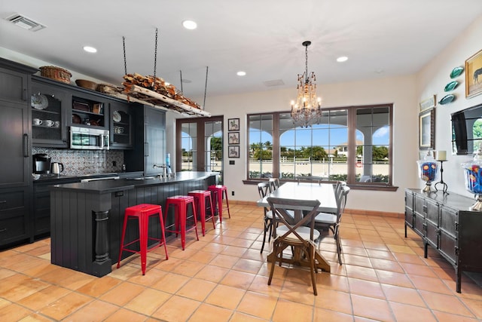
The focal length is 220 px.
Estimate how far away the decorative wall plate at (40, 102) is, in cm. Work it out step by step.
Edge pixels: (30, 101), (48, 101)
True size ≈ 28.3 cm
Size in the image = 48 - 30 = 18 px
Distance = focal length · true size / size in the image = 220 · 28.3 / 18 = 345.9 cm
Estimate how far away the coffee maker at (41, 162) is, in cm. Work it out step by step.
Edge pixels: (41, 153), (41, 174)
True size ≈ 33.6 cm
Size in the image = 174 - 153 = 21 px
Distance = focal length · true size / size in the image = 220 · 33.6 / 21 = 352.0 cm
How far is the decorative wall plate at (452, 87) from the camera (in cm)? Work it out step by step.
Edge pixels: (443, 90), (459, 82)
True size ≈ 24.9 cm
Size in the image = √((459 - 443)² + (90 - 82)²) = 18 px
Distance = focal length · true size / size in the image = 220 · 24.9 / 18 = 304.3 cm
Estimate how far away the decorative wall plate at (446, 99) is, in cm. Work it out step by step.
Edge pixels: (438, 102), (455, 96)
True size ≈ 27.1 cm
Size in the image = √((455 - 438)² + (102 - 96)²) = 18 px
Distance = focal length · true size / size in the image = 220 · 27.1 / 18 = 331.2 cm
